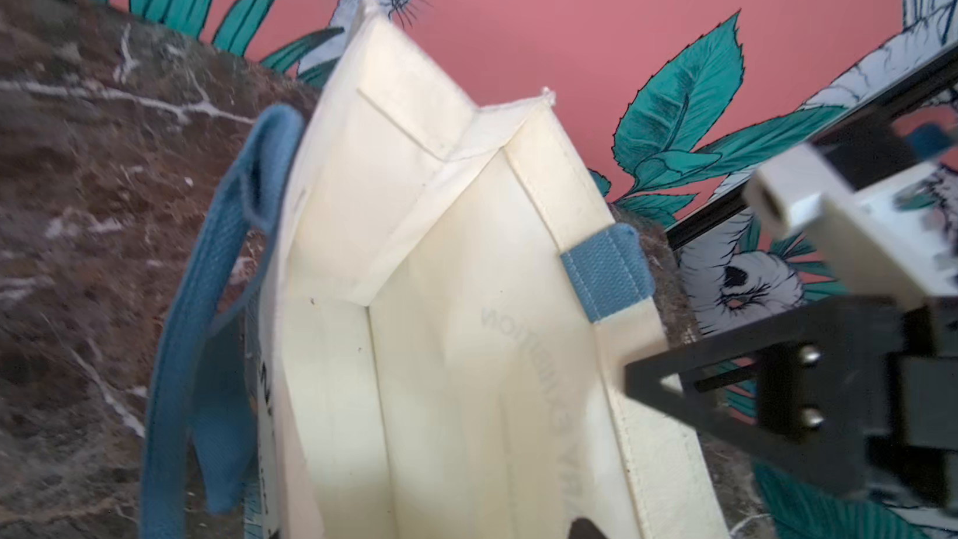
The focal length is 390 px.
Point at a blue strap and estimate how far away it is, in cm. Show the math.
Pixel: (604, 263)
Endpoints: (594, 235), (627, 306)
Size in pixels = √((627 − 594)² + (306 − 235)²) = 78 px
Physical size ≈ 3.5 cm
Distance from the camera = focal length × physical size / size in pixels = 390 × 3.5 / 78 = 17.5 cm
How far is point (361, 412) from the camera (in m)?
0.28
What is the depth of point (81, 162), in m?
0.31
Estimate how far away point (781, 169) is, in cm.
16.1
